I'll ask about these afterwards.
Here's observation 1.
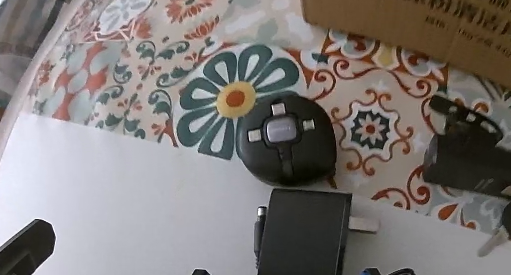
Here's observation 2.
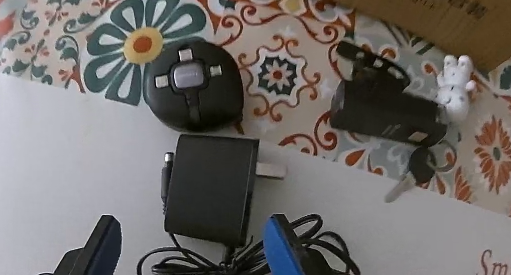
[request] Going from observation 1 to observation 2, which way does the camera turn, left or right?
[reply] Right.
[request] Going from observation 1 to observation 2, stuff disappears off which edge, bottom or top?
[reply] Top.
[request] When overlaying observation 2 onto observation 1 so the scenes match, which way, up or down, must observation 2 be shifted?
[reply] Down.
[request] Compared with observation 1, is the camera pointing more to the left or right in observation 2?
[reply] Right.
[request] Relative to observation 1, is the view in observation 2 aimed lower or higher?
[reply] Lower.
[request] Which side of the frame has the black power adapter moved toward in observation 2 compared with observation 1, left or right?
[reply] Left.
